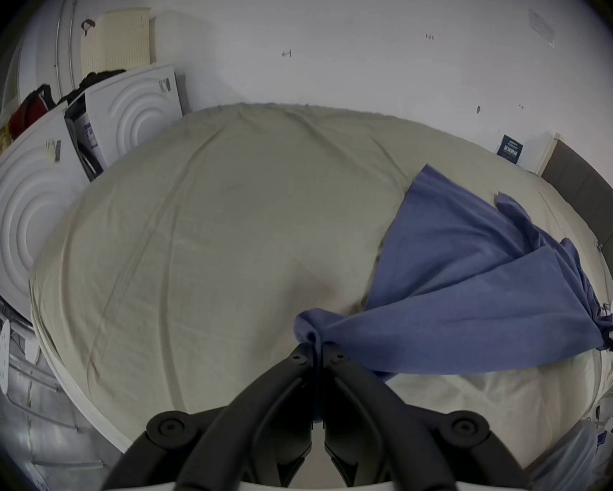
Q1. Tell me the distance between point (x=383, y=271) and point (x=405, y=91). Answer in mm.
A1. 1002

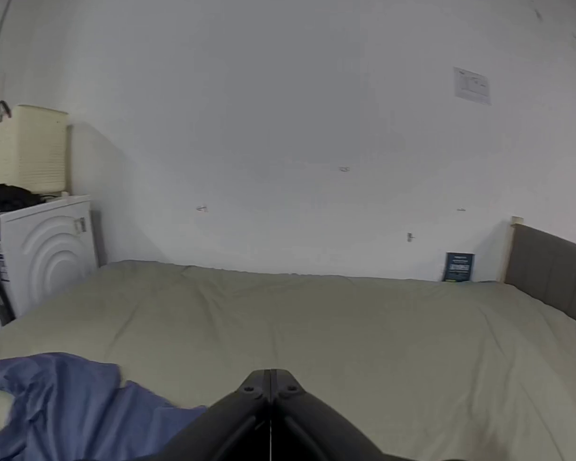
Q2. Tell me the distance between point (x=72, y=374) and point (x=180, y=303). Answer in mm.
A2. 435

